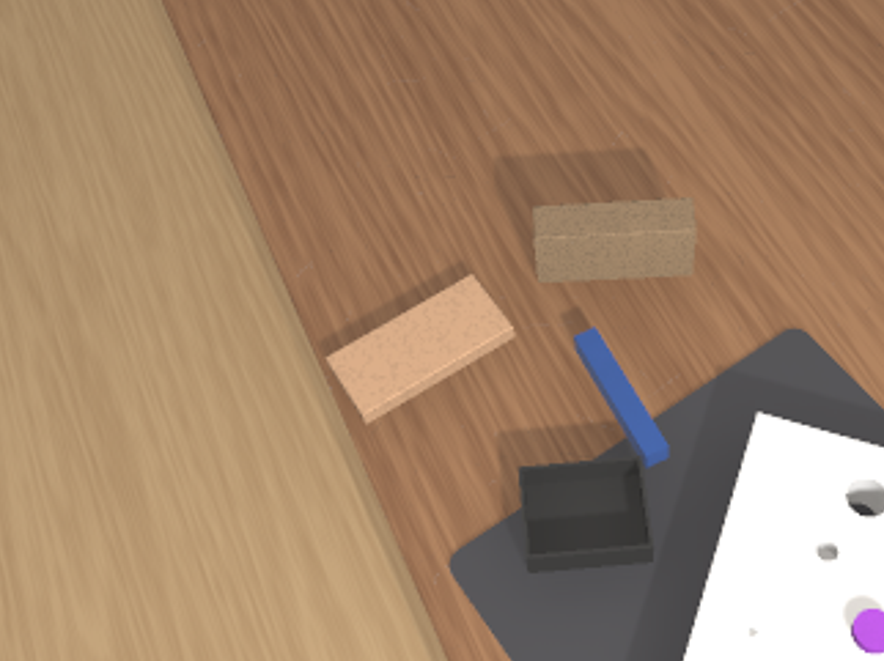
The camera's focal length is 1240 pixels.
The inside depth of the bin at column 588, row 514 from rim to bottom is 0.021 metres.
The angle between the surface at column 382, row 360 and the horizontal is 0 deg.
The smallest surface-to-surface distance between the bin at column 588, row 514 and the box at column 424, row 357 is 0.087 metres.
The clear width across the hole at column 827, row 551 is 0.011 metres.
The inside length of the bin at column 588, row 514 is 0.066 metres.
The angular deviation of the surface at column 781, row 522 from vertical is 90 deg.
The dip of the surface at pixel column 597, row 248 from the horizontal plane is 88 deg.
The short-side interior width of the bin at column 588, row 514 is 0.051 metres.
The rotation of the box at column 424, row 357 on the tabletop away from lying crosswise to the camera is 31 deg.
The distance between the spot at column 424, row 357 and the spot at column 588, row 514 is 0.142 metres.
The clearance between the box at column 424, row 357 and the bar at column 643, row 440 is 0.040 metres.
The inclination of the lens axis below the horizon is 59 deg.
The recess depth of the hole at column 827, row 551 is 0.012 metres.
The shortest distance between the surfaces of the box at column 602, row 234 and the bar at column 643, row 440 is 0.046 metres.
